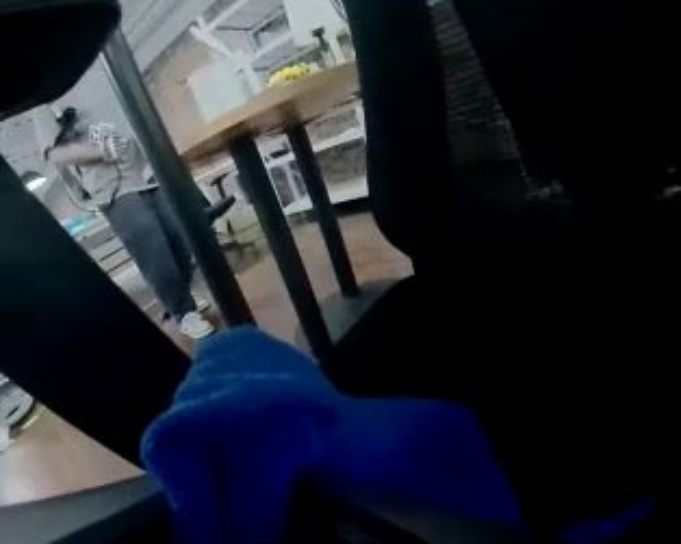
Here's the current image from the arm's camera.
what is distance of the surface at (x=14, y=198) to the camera 81 millimeters
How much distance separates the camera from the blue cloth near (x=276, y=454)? 86 millimeters
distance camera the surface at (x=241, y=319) 521 millimeters
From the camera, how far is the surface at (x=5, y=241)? 77 millimeters
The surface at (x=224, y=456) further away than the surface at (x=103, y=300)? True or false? False
